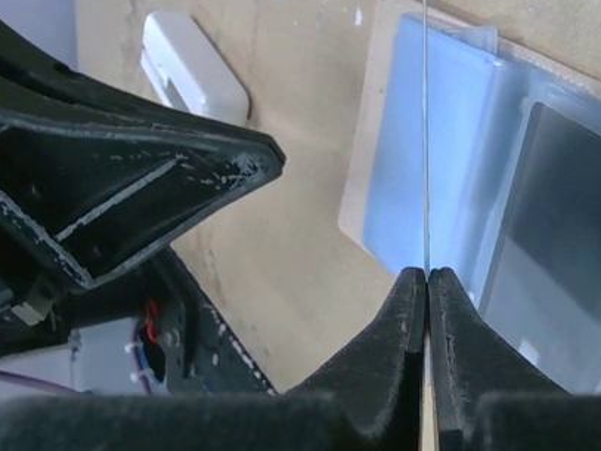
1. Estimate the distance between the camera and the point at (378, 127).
~25.6 centimetres.
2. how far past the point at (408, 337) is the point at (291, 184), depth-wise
~23.8 centimetres.
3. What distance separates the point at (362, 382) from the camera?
~8.2 centimetres.
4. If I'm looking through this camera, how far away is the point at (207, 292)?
~47.3 centimetres.
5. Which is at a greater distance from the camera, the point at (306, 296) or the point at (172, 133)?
The point at (306, 296).
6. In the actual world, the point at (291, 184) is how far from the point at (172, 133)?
~11.2 centimetres.
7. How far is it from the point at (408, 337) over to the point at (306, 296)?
~24.6 centimetres.
